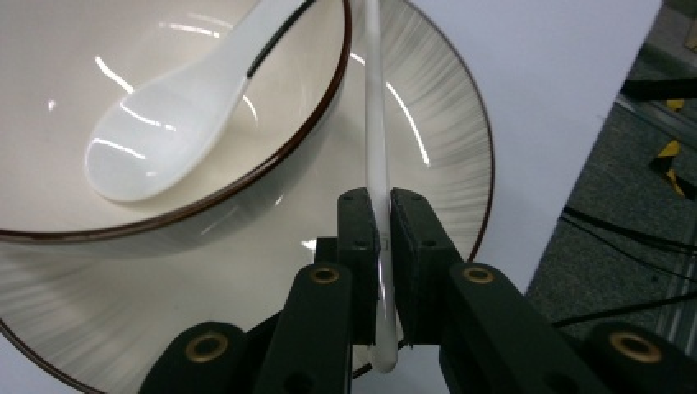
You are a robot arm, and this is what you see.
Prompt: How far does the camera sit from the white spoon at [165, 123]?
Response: 117 mm

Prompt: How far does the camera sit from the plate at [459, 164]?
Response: 137 mm

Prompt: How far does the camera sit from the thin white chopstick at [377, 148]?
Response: 111 mm

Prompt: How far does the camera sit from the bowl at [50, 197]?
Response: 115 mm

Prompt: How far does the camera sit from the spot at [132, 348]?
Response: 105 mm

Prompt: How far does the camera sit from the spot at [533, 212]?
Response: 155 mm

